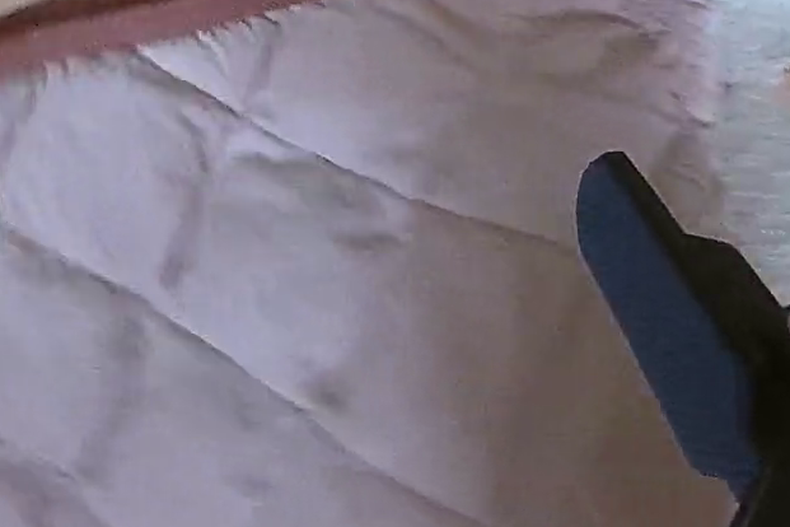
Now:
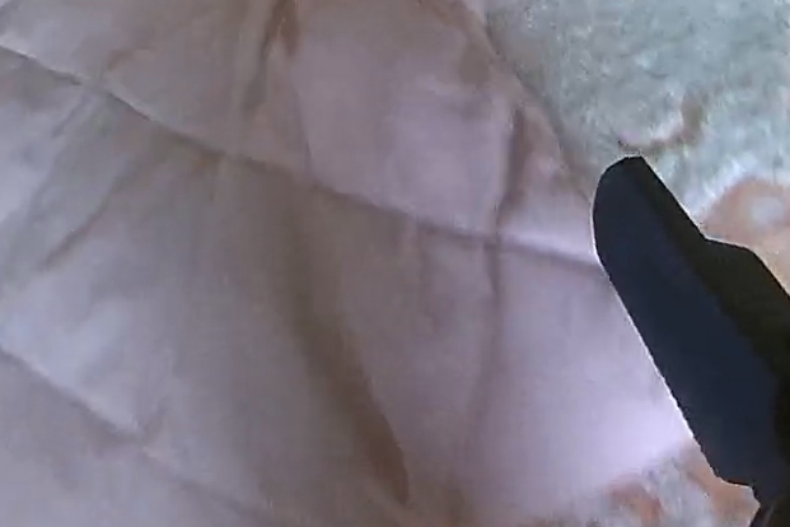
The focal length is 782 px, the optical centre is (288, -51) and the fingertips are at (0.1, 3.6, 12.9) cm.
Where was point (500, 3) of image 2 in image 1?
[729, 133]
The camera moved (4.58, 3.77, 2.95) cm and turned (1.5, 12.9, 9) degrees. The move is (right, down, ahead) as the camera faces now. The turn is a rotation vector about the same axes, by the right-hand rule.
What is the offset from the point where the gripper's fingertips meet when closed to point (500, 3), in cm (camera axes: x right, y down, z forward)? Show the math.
In image 1: (729, 133)
Lens distortion: too large to triangulate
Depth ≈ 26.8 cm
Right of the camera ≈ 7.5 cm
Down from the camera ≈ 1.9 cm
Offset = (right, down, depth) - fingertips = (7.5, 1.9, 26.8) - (0.1, 3.6, 12.9) = (7.4, -1.7, 13.9) cm
Is that point where the fingertips would close? no
